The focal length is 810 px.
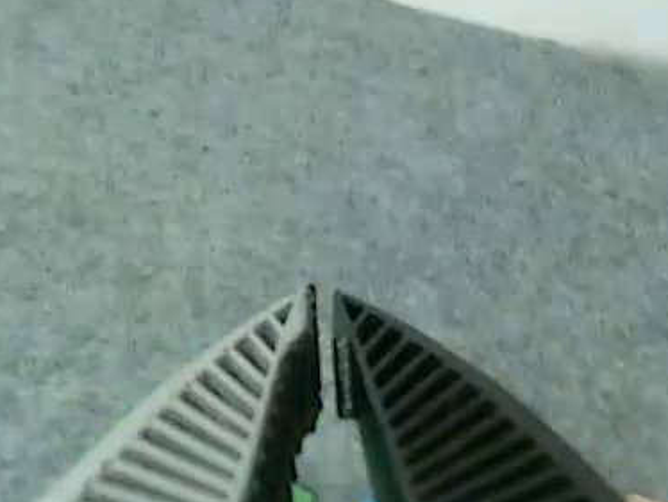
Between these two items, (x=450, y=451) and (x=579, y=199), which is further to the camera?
(x=579, y=199)

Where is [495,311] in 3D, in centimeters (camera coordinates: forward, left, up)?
(27.3, -5.5, -2.1)

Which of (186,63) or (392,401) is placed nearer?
(392,401)

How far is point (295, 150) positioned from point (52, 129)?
86 millimetres

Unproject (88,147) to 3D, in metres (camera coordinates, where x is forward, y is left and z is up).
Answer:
(0.293, 0.087, 0.037)

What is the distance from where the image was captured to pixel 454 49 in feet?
1.16

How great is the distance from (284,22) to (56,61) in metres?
0.09

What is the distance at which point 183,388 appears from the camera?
0.10 meters

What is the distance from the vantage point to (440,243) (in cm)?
28.8

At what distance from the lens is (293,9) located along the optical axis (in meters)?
0.35

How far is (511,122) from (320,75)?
81mm

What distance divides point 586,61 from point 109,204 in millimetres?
219

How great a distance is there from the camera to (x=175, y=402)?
99mm

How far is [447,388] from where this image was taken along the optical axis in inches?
4.09

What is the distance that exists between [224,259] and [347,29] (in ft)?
0.43

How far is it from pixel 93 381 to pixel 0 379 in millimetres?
25

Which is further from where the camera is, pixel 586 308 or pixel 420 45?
pixel 420 45

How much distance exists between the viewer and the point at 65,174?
0.28 m

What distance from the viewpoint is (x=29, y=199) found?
10.92 inches

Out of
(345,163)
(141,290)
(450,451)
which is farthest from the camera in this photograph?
(345,163)

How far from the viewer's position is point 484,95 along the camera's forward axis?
1.105ft

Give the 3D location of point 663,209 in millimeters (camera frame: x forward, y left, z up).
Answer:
(313, -130, 16)

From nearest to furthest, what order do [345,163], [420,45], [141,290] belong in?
[141,290] → [345,163] → [420,45]
